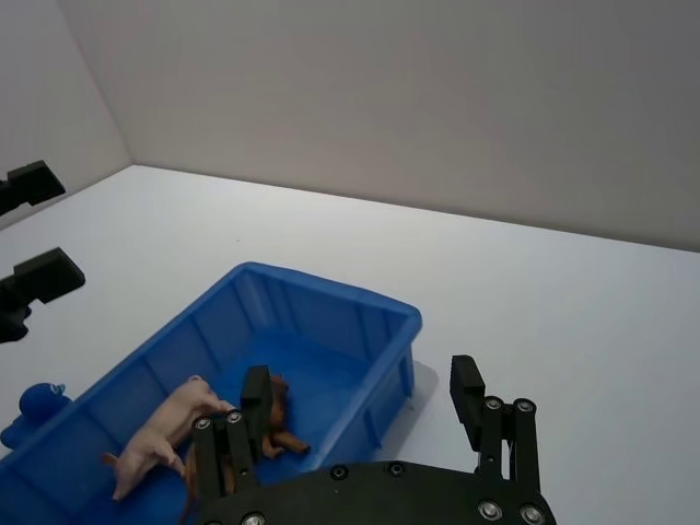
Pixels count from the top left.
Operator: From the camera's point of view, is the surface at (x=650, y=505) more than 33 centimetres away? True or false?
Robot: false
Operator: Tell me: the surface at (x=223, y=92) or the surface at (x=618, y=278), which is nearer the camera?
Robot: the surface at (x=618, y=278)
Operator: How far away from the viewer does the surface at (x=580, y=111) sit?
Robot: approx. 38.5 centimetres
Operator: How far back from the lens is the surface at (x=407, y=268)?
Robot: approx. 45.2 centimetres
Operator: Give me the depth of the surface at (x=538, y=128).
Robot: approx. 41.4 centimetres
